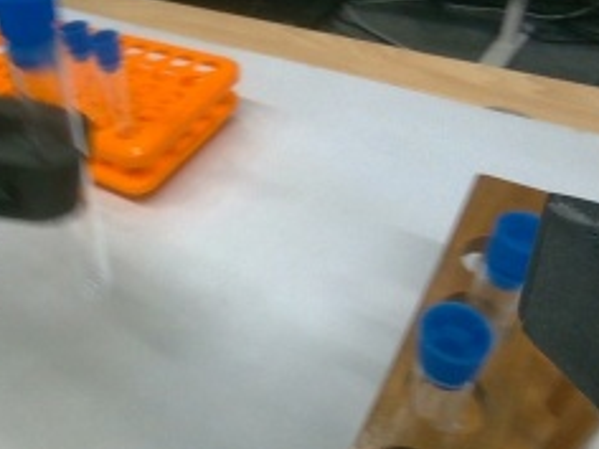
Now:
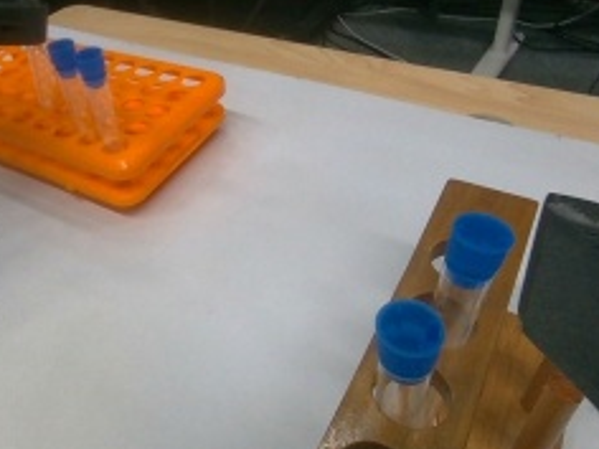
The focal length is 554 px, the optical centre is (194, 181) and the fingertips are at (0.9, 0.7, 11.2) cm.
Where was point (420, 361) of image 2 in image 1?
[464, 367]
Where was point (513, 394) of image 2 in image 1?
[537, 396]
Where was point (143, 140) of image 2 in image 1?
[156, 127]
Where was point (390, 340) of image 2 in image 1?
[434, 344]
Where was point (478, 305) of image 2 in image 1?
[513, 307]
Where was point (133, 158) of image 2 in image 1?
[145, 145]
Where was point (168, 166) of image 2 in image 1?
[181, 153]
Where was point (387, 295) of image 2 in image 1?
[414, 293]
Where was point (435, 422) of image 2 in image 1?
[468, 427]
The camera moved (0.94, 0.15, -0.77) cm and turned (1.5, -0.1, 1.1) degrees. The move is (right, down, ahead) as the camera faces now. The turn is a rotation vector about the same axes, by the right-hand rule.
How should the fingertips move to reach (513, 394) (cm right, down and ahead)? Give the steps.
Same point in image 1: (537, 396)
Lens distortion: small
With the camera's turn undone = (537, 396) rotated by (-1.5, 0.1, -1.1) degrees = (546, 406)
Parallax in x = 546 - 513 = 33 px
Pixels from centre = 546 - 194 = 352 px
Depth = (focal length * move right - pixels from centre * move ahead) / parallax = (554 * 0.94 - 352 * (-0.77)) / 33 = (520.76 - (-271.04)) / 33 = 791.8 / 33 = 24.0 cm
Right of the camera ~ 14.0 cm
Down from the camera ~ 9.3 cm
Offset = (right, down, depth) - fingertips = (14.0, 9.3, 24.0) - (0.9, 0.7, 11.2) = (13.1, 8.6, 12.8) cm
Between the fingers? no
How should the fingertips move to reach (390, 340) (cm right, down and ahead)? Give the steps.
Same point in image 1: (434, 344)
Lens distortion: small
With the camera's turn undone = (434, 344) rotated by (-1.5, 0.1, -1.1) degrees = (440, 355)
Parallax in x = 440 - 390 = 50 px
Pixels from centre = 440 - 194 = 246 px
Depth = (focal length * move right - pixels from centre * move ahead) / parallax = (554 * 0.94 - 246 * (-0.77)) / 50 = (520.76 - (-189.42)) / 50 = 710.18 / 50 = 14.2 cm
Right of the camera = (x - centre x) * depth / focal length = (390 - 194) * 14.2 / 554 = 5.0 cm
Down from the camera = (y - centre y) * depth / focal length = (340 - 181) * 14.2 / 554 = 4.1 cm
Offset = (right, down, depth) - fingertips = (5.0, 4.1, 14.2) - (0.9, 0.7, 11.2) = (4.1, 3.4, 3.0) cm
Between the fingers? no
